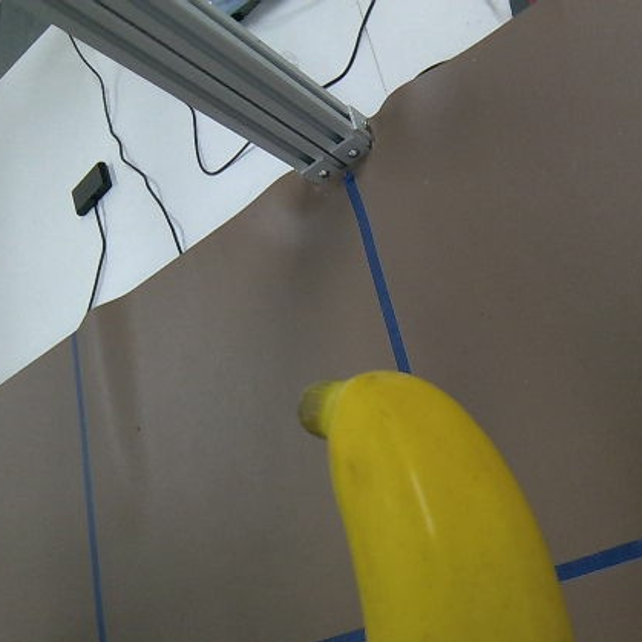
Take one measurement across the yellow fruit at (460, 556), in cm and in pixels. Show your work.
Physical size ~ 3.9 cm
Endpoints: (358, 583), (539, 536)
Size in pixels = sqrt((539 - 358)**2 + (583 - 536)**2) = 187 px
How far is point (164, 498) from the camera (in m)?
0.662
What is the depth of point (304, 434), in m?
0.584
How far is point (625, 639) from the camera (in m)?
0.419
